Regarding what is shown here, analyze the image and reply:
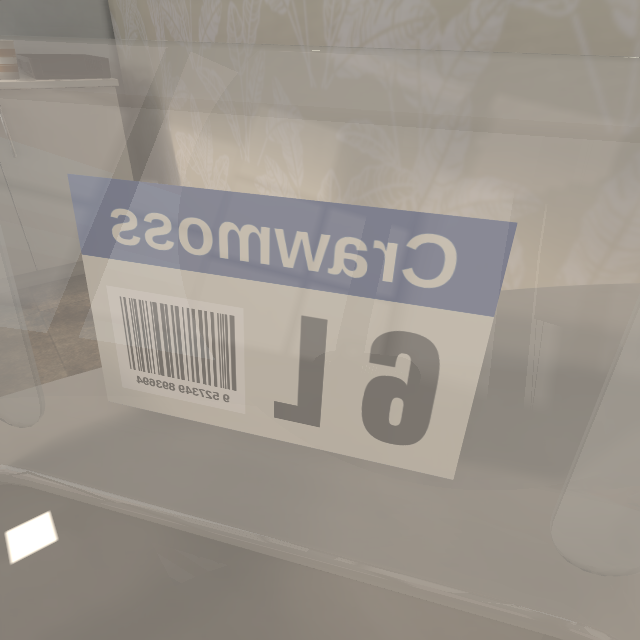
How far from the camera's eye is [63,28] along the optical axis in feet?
5.98

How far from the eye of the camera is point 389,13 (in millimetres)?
802

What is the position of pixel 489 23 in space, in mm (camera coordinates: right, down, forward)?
(255, -446, 669)

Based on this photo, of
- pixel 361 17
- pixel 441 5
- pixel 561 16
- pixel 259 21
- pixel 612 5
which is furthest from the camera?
pixel 259 21

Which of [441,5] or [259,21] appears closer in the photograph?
[441,5]

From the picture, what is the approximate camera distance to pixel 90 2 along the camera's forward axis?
1840mm

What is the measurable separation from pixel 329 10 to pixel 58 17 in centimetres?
151.5

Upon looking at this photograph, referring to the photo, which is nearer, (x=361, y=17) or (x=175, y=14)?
(x=361, y=17)

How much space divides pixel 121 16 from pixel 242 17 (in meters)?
0.99

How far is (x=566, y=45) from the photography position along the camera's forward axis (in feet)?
1.96

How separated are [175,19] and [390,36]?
98.8cm

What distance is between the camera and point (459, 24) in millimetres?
706

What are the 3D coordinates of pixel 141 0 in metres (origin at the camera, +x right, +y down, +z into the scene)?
(-0.647, -1.158, 1.611)

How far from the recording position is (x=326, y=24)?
3.054ft

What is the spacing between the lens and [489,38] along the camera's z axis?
2.216 feet

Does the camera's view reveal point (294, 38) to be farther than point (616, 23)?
Yes

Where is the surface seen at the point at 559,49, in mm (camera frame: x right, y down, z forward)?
(327, -369, 606)

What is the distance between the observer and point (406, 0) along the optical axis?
2.515ft

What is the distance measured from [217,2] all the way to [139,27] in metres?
0.67

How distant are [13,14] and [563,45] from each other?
204.5 cm

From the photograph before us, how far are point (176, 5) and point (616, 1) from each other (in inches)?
52.99

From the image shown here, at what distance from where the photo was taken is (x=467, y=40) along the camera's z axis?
703 mm

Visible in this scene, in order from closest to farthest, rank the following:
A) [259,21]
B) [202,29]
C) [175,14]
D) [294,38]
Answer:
[294,38], [259,21], [202,29], [175,14]
